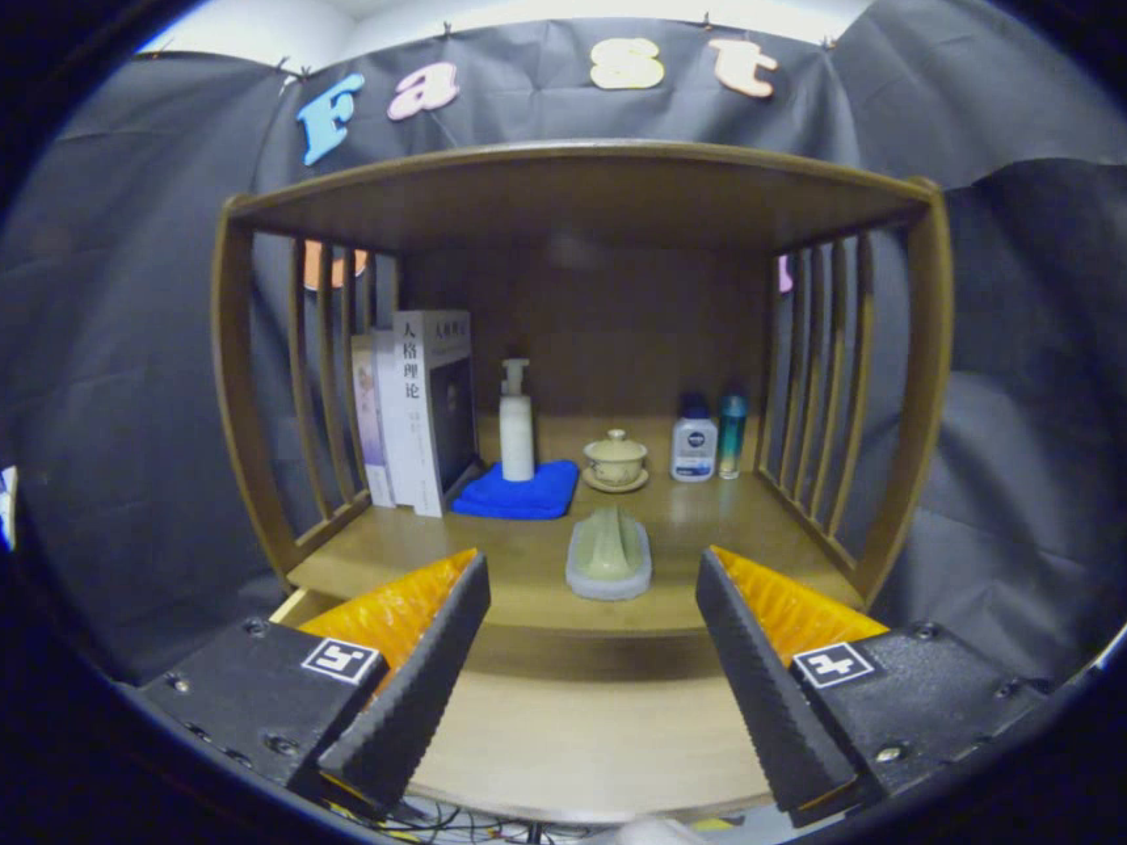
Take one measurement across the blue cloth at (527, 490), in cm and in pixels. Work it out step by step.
Real span ≈ 13.7 cm
Edges: (463, 490), (573, 490)
Span in pixels = 573 − 463 = 110 px
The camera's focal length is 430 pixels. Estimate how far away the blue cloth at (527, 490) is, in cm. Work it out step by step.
Depth = focal length × real span ÷ span in pixels = 430 × 13.7 ÷ 110 = 53.6 cm
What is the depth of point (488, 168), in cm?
23.2
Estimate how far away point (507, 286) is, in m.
0.570
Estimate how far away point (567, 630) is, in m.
0.293
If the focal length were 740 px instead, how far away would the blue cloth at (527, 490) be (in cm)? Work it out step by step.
Depth = focal length × real span ÷ span in pixels = 740 × 13.7 ÷ 110 = 92.2 cm
